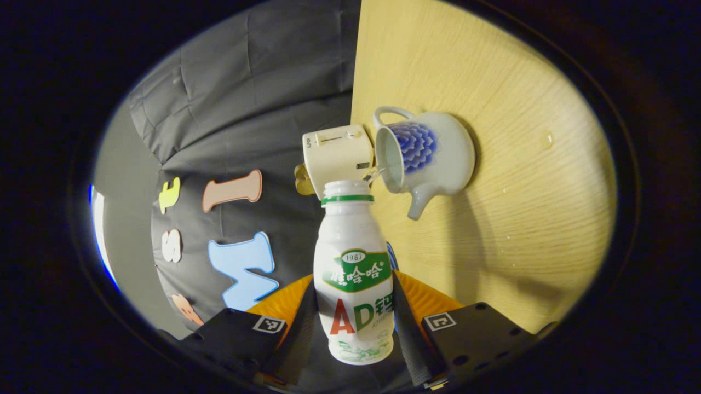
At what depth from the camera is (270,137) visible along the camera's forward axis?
640 mm

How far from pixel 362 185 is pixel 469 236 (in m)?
0.116

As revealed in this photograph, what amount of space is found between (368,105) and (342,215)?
0.346 metres

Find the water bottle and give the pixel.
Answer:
(354, 268)

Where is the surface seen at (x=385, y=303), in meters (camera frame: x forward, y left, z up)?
(0.093, -0.022, -0.076)

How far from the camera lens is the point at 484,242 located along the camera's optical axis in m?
0.111

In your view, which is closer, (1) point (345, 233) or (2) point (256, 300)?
(1) point (345, 233)

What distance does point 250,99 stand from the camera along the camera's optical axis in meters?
0.449

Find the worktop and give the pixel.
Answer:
(493, 109)

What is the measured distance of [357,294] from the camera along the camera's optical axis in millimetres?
88

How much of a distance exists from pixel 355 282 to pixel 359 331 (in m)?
0.044

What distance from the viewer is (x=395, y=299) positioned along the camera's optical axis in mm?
94

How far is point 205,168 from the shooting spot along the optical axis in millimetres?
635

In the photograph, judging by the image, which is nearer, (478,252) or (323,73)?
(478,252)

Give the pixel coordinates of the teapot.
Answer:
[424,153]

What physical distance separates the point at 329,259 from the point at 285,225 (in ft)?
1.676

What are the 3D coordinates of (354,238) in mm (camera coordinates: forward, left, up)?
(100, -2, -25)

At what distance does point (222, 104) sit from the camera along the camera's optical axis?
42.0cm

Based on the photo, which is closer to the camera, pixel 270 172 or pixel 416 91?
pixel 416 91

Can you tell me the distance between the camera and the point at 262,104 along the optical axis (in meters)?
0.487
